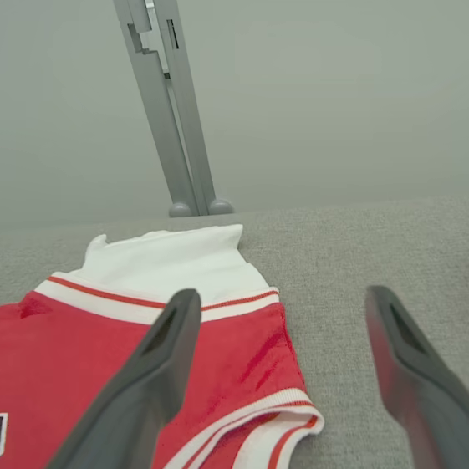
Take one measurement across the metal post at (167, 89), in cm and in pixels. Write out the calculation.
Real span ≈ 7.8 cm
Endpoints: (141, 97), (192, 83)
Span in pixels = √((192 − 141)² + (97 − 83)²) = 53 px
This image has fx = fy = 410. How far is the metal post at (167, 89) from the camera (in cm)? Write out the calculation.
Distance from the camera = focal length × real span ÷ span in pixels = 410 × 7.8 ÷ 53 = 60.3 cm
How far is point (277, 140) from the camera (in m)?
0.618
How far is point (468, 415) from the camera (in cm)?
7.0
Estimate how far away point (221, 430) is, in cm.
17.4
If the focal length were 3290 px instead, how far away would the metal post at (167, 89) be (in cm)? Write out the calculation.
Distance from the camera = focal length × real span ÷ span in pixels = 3290 × 7.8 ÷ 53 = 484.2 cm
